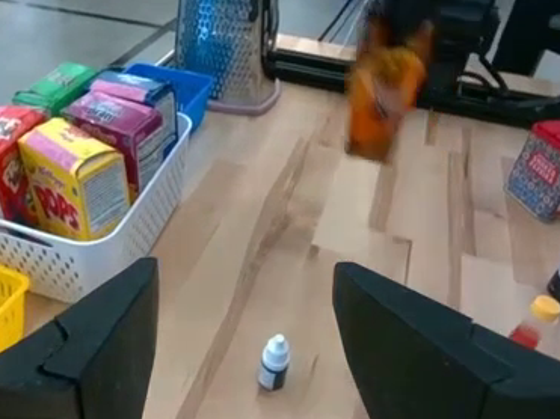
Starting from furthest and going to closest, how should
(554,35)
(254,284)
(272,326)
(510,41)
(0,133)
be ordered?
(510,41), (554,35), (254,284), (272,326), (0,133)

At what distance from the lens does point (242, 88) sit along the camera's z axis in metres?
0.63

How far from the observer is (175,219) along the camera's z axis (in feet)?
1.54

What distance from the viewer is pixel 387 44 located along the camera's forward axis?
379 mm

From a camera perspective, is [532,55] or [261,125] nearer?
[261,125]

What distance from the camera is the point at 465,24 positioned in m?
0.63

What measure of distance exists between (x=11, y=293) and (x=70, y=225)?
0.222 feet

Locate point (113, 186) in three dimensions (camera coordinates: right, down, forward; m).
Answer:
(-0.116, -0.016, 0.328)

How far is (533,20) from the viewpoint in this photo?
904 mm

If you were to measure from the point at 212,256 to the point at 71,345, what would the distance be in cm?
37.6

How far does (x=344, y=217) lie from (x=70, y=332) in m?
0.44

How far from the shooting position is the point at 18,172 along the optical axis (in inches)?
12.81

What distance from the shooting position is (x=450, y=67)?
0.68 m

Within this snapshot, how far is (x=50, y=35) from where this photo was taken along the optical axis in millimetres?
2821

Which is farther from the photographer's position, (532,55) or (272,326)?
(532,55)

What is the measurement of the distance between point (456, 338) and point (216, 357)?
12.12 inches

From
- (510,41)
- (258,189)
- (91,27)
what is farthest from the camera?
(91,27)

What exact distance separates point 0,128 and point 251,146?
0.31 meters

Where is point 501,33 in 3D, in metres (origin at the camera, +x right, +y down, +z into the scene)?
(0.401, -0.324, 0.956)

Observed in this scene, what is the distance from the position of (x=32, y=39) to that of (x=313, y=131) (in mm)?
2776

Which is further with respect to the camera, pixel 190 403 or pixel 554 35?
pixel 554 35

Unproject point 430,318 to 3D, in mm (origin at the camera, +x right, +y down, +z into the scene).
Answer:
(23, 17, 81)

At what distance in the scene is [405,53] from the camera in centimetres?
37.8
